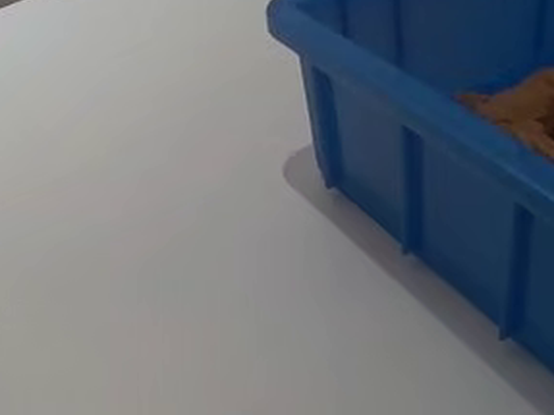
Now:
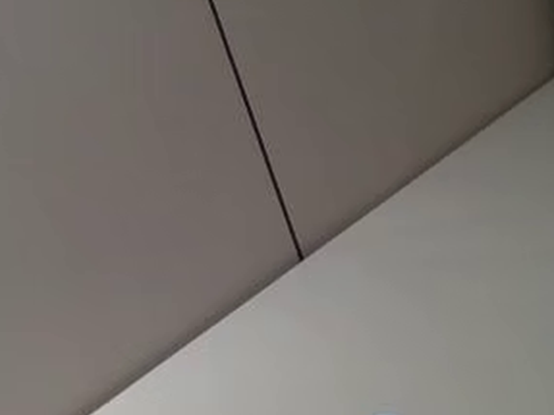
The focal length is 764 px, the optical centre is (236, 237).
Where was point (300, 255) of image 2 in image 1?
out of view
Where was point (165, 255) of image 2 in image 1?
out of view
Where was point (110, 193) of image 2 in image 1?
out of view
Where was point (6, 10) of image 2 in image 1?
out of view
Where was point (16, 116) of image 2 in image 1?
out of view
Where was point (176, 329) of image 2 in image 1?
out of view
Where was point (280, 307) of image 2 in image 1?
out of view
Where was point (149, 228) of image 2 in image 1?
out of view
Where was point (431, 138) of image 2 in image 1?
out of view
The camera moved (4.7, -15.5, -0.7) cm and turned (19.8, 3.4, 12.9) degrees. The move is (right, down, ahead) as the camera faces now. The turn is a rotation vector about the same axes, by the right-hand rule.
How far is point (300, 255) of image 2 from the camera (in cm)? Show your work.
Same point in image 1: out of view, so can't triangulate
Depth by eye ≈ 68.3 cm
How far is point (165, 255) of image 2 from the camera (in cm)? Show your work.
Same point in image 1: out of view, so can't triangulate
Depth by eye ≈ 59.8 cm
